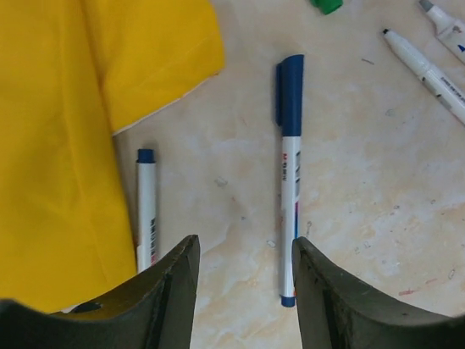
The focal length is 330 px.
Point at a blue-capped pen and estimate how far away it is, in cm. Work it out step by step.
Pixel: (290, 68)
Edge pixels: (283, 305), (290, 57)
Apparent size = sqrt((290 - 283)^2 + (305 - 57)^2) = 248 px
Physical size ≈ 13.9 cm
Distance = focal length * physical size / apparent size = 330 * 13.9 / 248 = 18.5 cm
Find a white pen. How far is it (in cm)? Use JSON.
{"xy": [437, 82], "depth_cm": 17.6}
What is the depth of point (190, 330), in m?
0.13
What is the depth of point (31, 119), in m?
0.15
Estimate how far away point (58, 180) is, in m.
0.16
